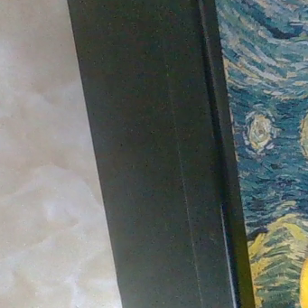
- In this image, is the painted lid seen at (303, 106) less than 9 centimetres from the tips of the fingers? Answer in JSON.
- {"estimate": true}
